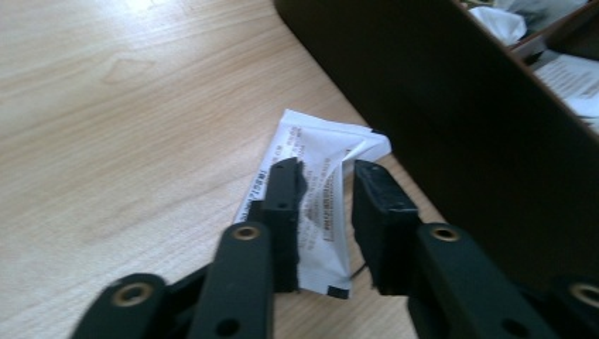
Input: Please report the distance between the lens and pixel <60, 278>. A rough figure will do.
Output: 9cm from the camera.
Input: The dark box seen at <454, 115>: more than 7.1cm from the lens or not? (yes/no)
Output: yes
Input: Guess how far pixel <287, 102> is from the lens. A rough figure will do.
Output: About 14cm.
Input: I want to know how far the white packet seen at <311, 150> is from the camera. A rough figure will do.
Output: I'd estimate 10cm.
